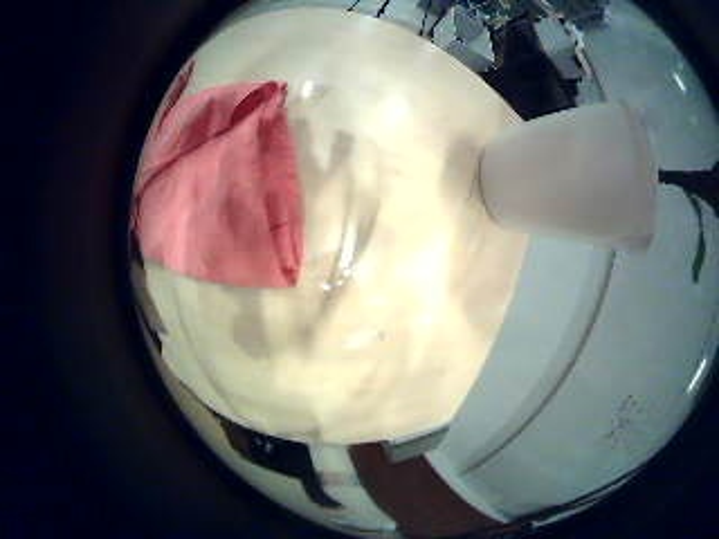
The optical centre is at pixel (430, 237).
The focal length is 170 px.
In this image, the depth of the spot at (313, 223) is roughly 13.9 cm.
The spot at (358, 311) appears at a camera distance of 17.2 cm.
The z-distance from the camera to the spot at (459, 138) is 20.4 cm.
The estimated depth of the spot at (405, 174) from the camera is 17.7 cm.
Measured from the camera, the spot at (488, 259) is 26.4 cm away.
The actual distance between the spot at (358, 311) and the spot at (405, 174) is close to 16.2 cm.
